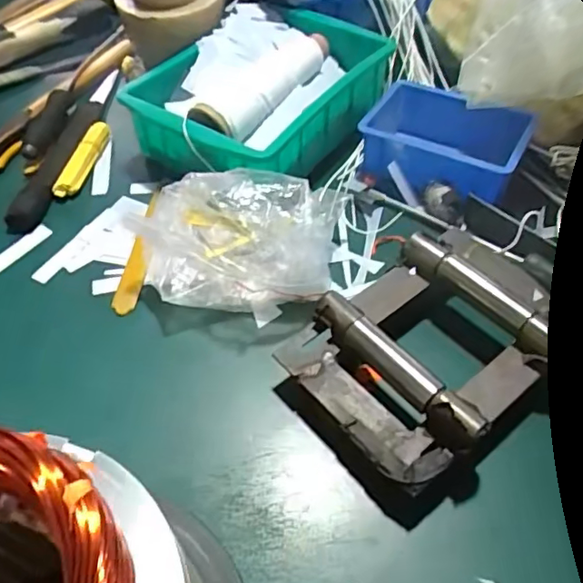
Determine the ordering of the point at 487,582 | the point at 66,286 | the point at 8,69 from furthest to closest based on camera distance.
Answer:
the point at 8,69 > the point at 66,286 > the point at 487,582

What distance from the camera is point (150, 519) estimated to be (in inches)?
8.58

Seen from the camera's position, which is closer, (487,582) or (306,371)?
(487,582)

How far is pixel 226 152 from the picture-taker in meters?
0.478

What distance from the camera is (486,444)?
14.98 inches

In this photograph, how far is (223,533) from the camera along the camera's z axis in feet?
1.167

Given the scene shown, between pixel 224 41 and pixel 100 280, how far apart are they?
278 millimetres

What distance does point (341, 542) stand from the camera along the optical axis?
0.350 m

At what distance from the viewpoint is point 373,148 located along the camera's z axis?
53.5 centimetres

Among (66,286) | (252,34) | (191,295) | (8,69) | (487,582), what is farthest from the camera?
(8,69)

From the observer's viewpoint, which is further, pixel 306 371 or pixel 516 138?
pixel 516 138

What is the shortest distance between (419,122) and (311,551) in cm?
39.9

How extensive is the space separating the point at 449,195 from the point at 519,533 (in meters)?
0.274

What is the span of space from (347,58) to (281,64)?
0.306ft

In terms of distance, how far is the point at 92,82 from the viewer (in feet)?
2.118

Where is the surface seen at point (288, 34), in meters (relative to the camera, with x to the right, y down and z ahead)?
(-0.003, -0.270, 0.605)

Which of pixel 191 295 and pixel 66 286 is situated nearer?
pixel 191 295

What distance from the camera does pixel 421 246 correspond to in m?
0.438

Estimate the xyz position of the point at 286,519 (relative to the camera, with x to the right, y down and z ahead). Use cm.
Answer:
(-0.3, 14.3, 36.0)

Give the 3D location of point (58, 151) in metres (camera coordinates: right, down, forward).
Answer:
(-0.234, -0.141, 0.577)

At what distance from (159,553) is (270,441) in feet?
0.601

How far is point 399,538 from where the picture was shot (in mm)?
350

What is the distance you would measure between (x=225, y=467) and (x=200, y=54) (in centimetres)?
39.9
